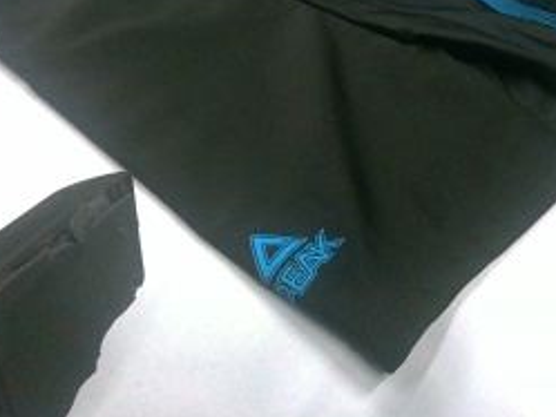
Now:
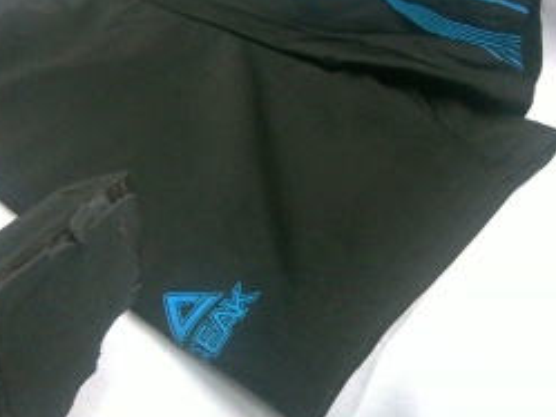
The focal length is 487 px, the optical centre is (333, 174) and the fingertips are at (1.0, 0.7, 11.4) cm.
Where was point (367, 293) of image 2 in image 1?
[445, 251]
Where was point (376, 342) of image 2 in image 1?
[456, 293]
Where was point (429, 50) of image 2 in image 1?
[504, 28]
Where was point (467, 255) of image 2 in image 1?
[543, 224]
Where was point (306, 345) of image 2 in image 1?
[389, 290]
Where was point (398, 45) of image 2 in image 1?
[473, 22]
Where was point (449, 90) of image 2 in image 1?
[524, 68]
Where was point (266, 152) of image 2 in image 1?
[344, 115]
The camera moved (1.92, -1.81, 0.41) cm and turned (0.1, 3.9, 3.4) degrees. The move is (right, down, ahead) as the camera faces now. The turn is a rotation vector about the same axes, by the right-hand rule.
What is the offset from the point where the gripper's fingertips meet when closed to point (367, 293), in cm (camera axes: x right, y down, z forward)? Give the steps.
Same point in image 1: (445, 251)
Lens distortion: small
Without the rotation = (445, 251) rotated by (-0.1, -3.9, -3.4) degrees = (415, 245)
Shift in x = 415 - 367 = 48 px
Pixels from centre = 415 - 333 = 82 px
Depth = (focal length × move right - pixels from centre × move ahead) / shift = (487 × 1.92 - 82 × 0.41) / 48 = (935.04 - 33.62) / 48 = 901.42 / 48 = 18.8 cm
Right of the camera = (x - centre x) × depth / focal length = (367 - 333) × 18.8 / 487 = 1.3 cm
Down from the camera = (y - centre y) × depth / focal length = (293 - 174) × 18.8 / 487 = 4.6 cm
From the fingertips = (right, down, depth) - fingertips = (1.3, 4.6, 18.8) - (1.0, 0.7, 11.4) = (0.3, 3.9, 7.4) cm
Between the fingers? no
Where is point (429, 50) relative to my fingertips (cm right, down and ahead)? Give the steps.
Same point in image 1: (504, 28)
Lens distortion: small
Without the rotation = (504, 28) rotated by (-0.1, -3.9, -3.4) degrees = (459, 23)
Shift in x = 459 - 429 = 30 px
Pixels from centre = 459 - 333 = 126 px
Depth = (focal length × move right - pixels from centre × move ahead) / shift = (487 × 1.92 - 126 × 0.41) / 30 = (935.04 - 51.66) / 30 = 883.38 / 30 = 29.4 cm
Right of the camera ≈ 5.9 cm
Down from the camera ≈ -7.6 cm
From the fingertips = (right, down, depth) - fingertips = (5.9, -7.6, 29.4) - (1.0, 0.7, 11.4) = (4.9, -8.3, 18.0) cm
Between the fingers? no
